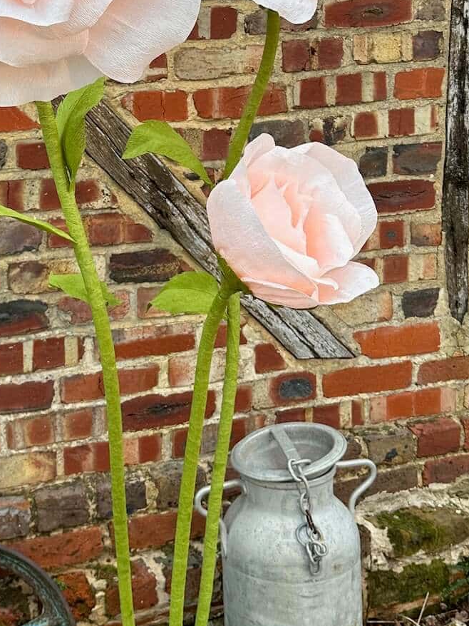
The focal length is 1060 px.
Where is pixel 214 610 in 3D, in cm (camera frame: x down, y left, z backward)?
(72, 6, -275)

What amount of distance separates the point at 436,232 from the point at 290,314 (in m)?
0.45

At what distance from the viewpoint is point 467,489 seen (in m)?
3.06

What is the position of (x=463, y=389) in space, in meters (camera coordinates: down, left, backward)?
(0.20, -0.61, -2.98)

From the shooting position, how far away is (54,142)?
1527 millimetres

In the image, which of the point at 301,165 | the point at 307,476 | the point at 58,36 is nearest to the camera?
the point at 58,36

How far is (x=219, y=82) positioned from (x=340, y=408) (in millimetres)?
919

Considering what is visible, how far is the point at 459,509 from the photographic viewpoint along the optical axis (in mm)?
3024

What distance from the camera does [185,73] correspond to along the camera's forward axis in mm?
2394

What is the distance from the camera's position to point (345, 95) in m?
2.59

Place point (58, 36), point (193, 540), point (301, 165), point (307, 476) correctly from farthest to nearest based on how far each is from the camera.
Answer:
point (193, 540)
point (307, 476)
point (301, 165)
point (58, 36)

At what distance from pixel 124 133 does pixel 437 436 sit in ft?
4.00

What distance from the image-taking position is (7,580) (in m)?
2.51

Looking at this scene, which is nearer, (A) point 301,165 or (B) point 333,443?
(A) point 301,165

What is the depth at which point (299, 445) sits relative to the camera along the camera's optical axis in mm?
2495

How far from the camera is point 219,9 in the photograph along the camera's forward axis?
93.4 inches

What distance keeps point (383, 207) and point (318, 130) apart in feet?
0.92

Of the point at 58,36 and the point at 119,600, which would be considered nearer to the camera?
the point at 58,36

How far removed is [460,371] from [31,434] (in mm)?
1179

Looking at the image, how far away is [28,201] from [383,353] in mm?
1049

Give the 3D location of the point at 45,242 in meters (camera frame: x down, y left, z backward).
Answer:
(-0.16, 0.42, -2.36)

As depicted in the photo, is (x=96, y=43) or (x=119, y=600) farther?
(x=119, y=600)

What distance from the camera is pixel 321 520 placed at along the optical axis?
237 cm
